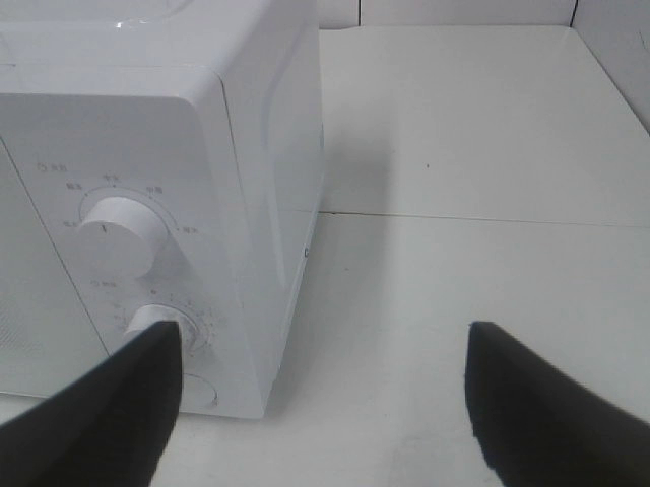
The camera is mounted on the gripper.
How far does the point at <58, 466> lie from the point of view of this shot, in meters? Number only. 0.064
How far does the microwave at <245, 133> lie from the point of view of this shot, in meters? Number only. 0.264
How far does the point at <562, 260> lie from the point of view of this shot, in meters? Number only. 0.476
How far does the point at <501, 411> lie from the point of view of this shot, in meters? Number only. 0.102
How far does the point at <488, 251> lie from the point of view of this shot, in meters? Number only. 0.490
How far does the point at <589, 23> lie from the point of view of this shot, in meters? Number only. 0.858
